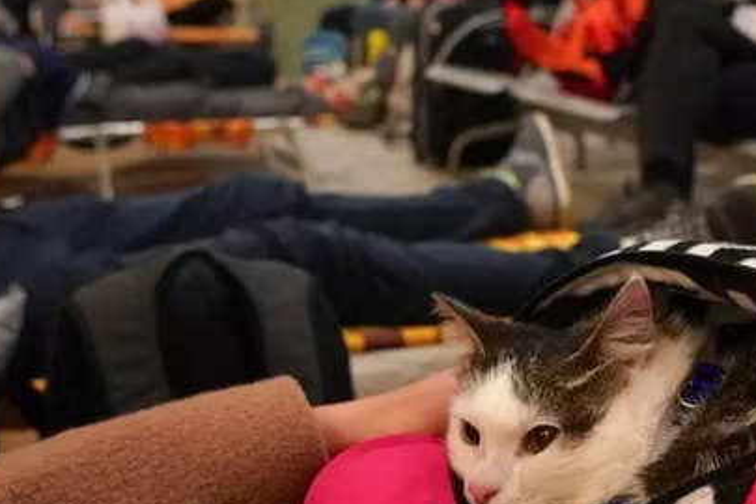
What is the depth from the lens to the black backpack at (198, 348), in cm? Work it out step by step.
Opposite edges: (44, 379), (346, 348)
True span parallel to the image plane: about 38.6 cm
Span in pixels = sqrt((346 - 44)^2 + (379 - 348)^2) = 304 px
Focal length: about 990 px
Distance = focal length * true span / span in pixels = 990 * 38.6 / 304 = 125.7 cm
